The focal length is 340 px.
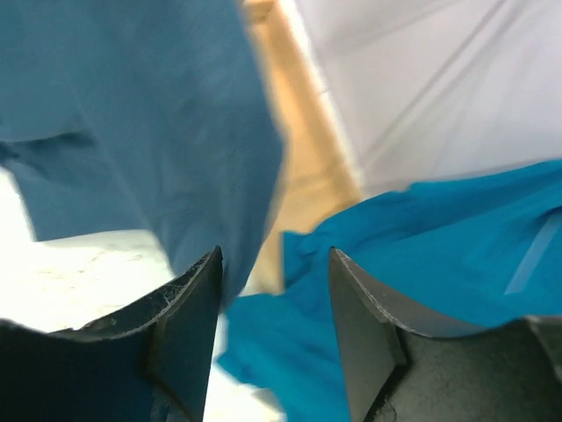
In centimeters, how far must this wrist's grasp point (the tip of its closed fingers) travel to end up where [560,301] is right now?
23.1

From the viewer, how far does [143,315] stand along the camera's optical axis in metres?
0.081

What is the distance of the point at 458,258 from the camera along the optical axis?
0.360 meters

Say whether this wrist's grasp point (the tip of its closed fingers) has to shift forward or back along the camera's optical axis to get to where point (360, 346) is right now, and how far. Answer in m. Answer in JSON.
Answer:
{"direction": "back", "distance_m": 0.054}

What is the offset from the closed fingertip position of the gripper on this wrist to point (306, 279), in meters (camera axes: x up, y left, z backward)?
(-0.082, -0.042, -0.374)

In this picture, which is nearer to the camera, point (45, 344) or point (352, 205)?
point (45, 344)

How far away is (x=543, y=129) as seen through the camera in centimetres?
44.0

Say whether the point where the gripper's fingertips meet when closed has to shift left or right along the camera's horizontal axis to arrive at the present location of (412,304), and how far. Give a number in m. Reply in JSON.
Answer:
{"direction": "right", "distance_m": 0.036}

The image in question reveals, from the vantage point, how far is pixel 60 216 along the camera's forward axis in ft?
1.348

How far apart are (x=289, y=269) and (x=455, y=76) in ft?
1.275

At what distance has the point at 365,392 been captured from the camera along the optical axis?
0.294ft

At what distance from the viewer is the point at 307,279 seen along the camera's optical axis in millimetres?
523

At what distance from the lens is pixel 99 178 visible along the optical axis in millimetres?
402

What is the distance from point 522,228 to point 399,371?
1.165 ft

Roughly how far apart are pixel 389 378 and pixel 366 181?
66.2 cm

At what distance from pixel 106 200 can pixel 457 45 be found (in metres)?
0.526

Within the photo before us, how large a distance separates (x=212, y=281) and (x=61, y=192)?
1.207 feet

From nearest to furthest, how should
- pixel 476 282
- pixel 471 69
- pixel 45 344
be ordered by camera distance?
1. pixel 45 344
2. pixel 476 282
3. pixel 471 69

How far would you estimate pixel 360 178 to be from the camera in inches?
27.80

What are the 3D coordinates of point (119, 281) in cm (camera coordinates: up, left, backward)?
(-9.2, 21.0, -45.0)

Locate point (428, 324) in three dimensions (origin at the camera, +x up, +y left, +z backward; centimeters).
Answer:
(-2.4, -3.1, -7.2)

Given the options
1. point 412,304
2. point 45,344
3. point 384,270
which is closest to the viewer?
point 45,344

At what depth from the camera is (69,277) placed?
1.390ft

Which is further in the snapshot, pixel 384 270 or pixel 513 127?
pixel 513 127

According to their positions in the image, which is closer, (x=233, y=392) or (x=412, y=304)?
(x=412, y=304)

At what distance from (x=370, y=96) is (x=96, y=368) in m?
0.664

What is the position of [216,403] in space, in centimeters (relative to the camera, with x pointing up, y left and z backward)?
(-26.9, 8.8, -47.7)
